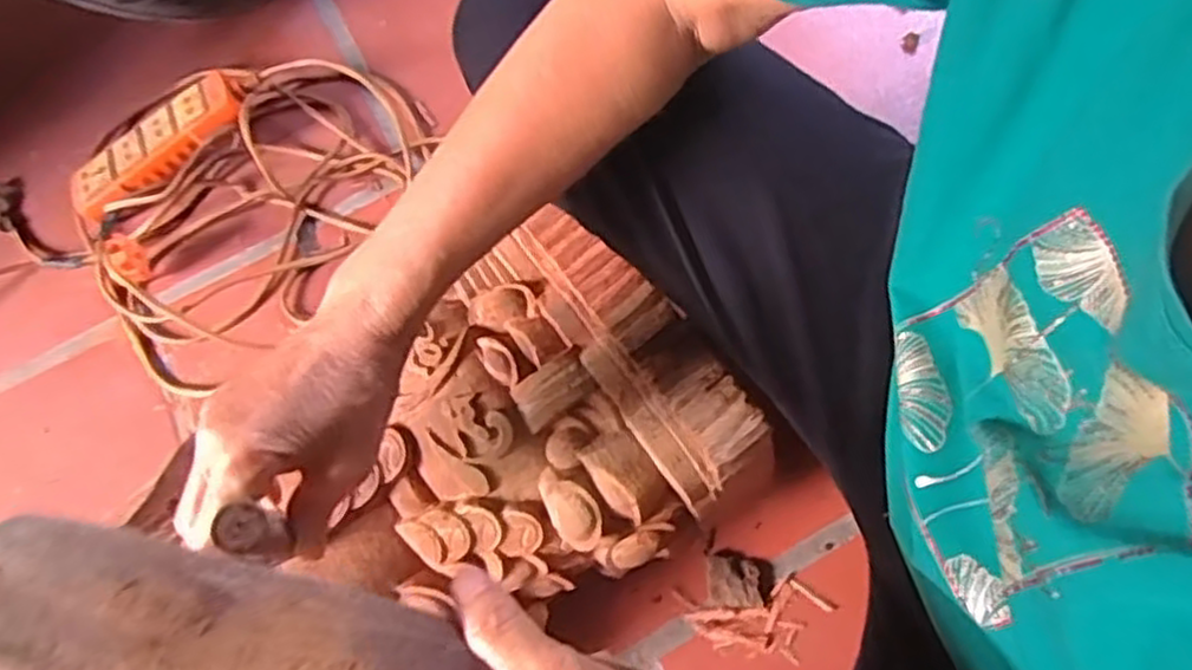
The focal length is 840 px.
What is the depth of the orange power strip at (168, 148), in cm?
82.0
